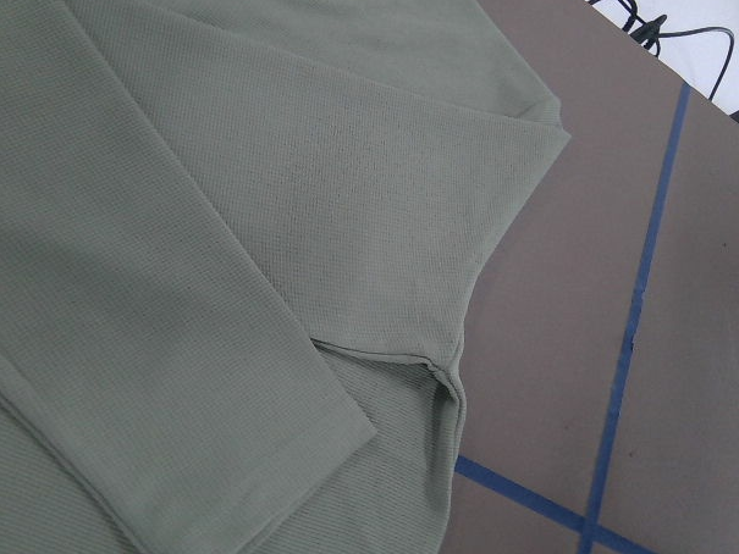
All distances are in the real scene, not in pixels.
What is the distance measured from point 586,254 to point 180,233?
28.0cm

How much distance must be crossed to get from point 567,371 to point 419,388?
113 millimetres

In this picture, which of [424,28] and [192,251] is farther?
[424,28]

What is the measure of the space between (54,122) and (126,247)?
74 mm

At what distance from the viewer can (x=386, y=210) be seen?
350 mm

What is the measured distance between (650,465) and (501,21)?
342 millimetres

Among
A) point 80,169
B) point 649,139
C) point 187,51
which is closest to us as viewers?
point 80,169

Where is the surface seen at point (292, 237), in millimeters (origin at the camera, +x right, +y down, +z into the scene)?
(-43, -22, 320)

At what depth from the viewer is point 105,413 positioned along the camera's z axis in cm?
25.6

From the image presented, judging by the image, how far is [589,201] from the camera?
0.426m

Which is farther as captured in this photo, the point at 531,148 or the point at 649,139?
the point at 649,139

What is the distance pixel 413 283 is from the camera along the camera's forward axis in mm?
336

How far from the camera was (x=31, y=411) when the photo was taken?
0.800 ft

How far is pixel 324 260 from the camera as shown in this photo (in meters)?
0.323

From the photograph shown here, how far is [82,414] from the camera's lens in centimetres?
25.1

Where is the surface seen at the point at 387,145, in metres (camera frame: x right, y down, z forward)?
(0.012, -0.084, 0.365)

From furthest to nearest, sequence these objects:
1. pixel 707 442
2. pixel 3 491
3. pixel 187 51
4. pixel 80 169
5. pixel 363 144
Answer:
1. pixel 707 442
2. pixel 363 144
3. pixel 187 51
4. pixel 80 169
5. pixel 3 491

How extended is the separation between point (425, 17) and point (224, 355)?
283mm

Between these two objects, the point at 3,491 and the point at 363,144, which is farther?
the point at 363,144

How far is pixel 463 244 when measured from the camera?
360 mm

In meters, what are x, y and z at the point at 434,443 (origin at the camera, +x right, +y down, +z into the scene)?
(0.036, 0.093, 0.316)

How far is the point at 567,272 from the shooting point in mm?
398

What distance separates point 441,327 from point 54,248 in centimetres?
20.4
